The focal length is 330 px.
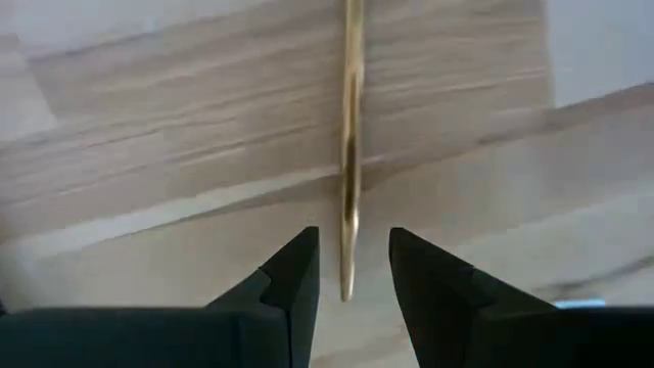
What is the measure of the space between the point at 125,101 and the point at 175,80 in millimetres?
20

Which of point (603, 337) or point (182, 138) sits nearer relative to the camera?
point (603, 337)

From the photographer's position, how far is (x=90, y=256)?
0.130m

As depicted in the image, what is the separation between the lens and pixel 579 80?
0.131 meters

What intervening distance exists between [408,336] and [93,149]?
0.152 metres

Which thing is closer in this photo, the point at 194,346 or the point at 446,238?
the point at 194,346

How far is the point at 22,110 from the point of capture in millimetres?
116

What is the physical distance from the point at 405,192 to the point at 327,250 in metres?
0.040

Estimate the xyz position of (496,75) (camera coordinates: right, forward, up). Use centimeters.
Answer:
(6.5, 12.7, 4.4)

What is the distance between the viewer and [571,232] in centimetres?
14.6

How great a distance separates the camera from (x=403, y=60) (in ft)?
0.403

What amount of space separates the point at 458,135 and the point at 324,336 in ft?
0.346

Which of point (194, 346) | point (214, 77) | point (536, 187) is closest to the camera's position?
point (194, 346)

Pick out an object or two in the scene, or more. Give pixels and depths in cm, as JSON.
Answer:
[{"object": "thin gold utensil", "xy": [352, 122], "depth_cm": 12.6}]

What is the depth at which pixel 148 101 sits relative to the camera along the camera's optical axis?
0.390 ft

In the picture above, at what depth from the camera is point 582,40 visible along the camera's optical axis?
12.7cm

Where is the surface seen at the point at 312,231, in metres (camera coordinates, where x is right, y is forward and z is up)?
(-0.005, 0.100, -0.013)

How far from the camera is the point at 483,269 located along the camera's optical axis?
5.79 inches
